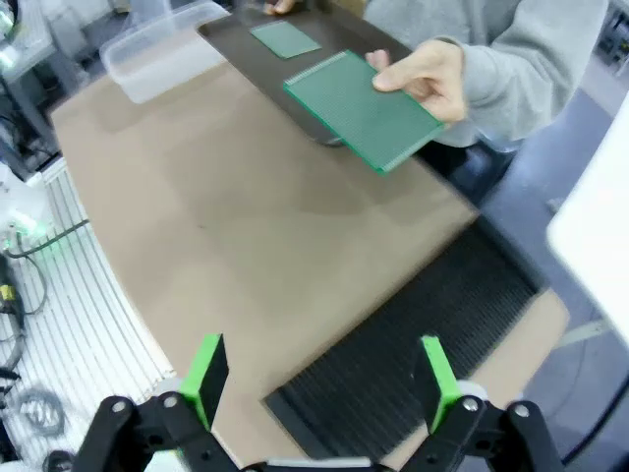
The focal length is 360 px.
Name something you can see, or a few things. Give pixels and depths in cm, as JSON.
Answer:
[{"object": "person", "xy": [531, 50], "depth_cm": 41.0}]

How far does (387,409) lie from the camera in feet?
1.528

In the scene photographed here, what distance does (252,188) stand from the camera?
0.635 meters

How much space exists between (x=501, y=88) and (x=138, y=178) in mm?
653

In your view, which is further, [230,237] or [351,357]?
[230,237]

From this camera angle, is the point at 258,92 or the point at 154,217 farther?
the point at 258,92

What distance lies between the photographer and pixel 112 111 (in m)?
0.719

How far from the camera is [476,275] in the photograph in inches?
21.60

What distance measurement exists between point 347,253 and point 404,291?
11.5 centimetres

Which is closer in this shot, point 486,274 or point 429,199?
point 486,274

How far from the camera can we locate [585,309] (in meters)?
1.384

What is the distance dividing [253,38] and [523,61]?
1.474ft

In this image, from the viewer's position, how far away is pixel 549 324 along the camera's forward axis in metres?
0.533

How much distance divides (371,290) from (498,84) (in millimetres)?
363

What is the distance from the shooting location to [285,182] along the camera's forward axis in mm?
641

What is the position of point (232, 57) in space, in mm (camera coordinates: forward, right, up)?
(521, -135, 313)

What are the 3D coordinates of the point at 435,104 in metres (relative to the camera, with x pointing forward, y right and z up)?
(0.329, 0.127, 0.145)

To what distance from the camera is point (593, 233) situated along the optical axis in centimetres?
60.2
